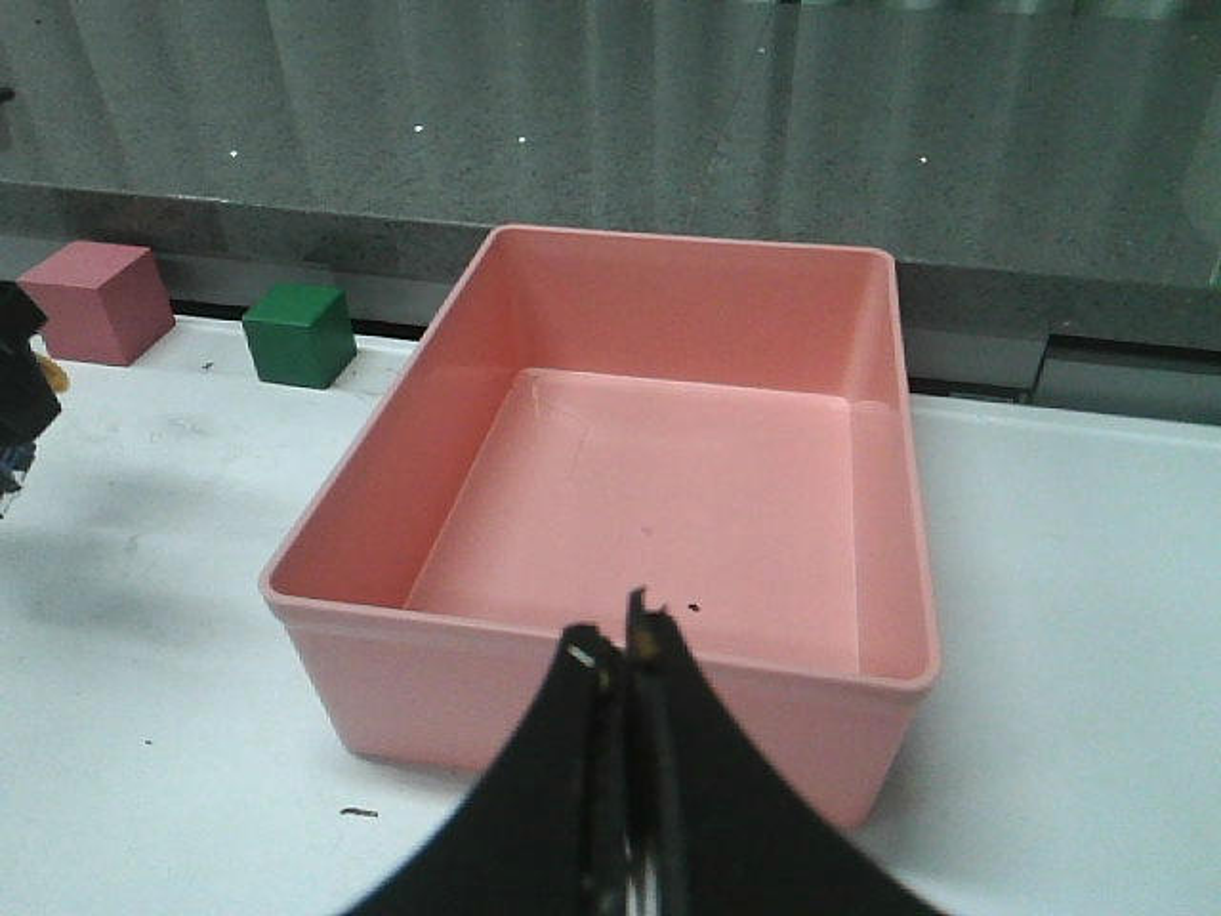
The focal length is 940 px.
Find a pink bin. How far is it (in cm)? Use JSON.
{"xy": [668, 415], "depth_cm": 58.0}
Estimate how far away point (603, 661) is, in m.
0.100
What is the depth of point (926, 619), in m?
0.322
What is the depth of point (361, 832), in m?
0.373
